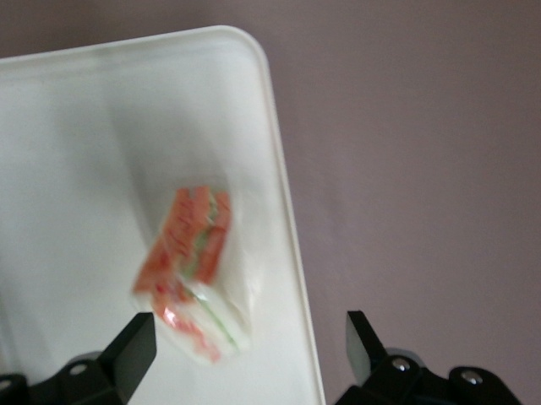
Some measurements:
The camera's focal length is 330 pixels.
Prompt: How much approach distance remains between the fingertips and the sandwich? Round it. Say it as you would aloud.
Response: four centimetres

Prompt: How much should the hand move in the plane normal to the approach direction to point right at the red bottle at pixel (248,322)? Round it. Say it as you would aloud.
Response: red bottle not found

